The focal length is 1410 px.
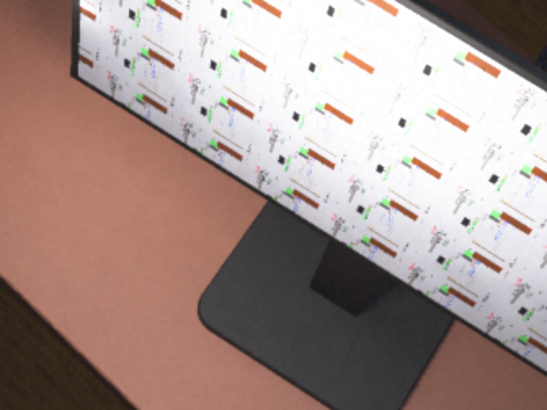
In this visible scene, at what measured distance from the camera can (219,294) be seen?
53.98 inches

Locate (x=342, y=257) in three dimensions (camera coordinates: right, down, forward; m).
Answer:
(0.063, 0.048, 1.294)

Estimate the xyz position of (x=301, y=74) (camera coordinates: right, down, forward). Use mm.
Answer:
(21, -99, 1063)

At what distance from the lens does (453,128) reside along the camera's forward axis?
1.006 meters

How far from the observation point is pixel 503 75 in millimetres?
924

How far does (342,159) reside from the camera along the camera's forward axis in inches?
44.49

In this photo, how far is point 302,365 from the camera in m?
1.354

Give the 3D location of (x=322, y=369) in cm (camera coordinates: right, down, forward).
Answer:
(4.7, 15.7, 135.4)

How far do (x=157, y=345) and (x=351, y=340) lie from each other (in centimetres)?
18.7

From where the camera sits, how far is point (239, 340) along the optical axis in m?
1.355

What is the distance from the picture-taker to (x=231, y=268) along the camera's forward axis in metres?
1.384

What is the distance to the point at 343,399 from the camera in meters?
1.345

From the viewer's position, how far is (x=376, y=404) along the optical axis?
4.422 ft
